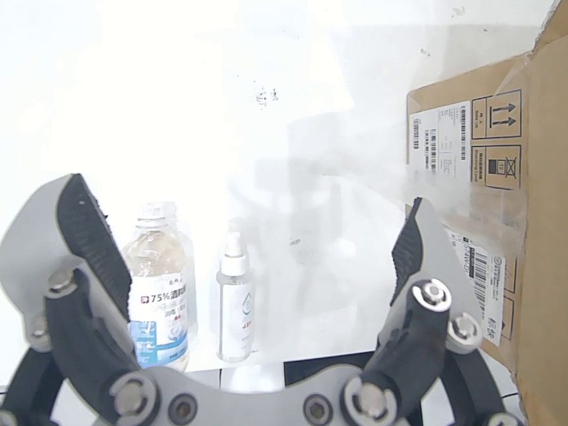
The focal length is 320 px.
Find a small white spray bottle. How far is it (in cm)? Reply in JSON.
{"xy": [233, 278], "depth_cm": 33.6}
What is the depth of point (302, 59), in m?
0.346
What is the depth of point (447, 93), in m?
0.284
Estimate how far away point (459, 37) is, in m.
0.357
